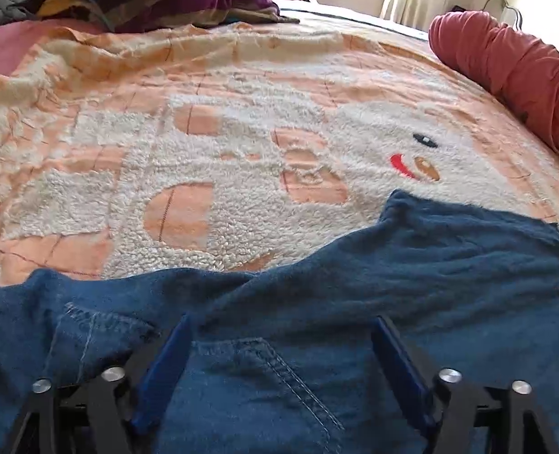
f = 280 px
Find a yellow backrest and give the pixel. not in frame
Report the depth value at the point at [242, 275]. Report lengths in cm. 12.2
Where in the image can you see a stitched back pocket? [265, 406]
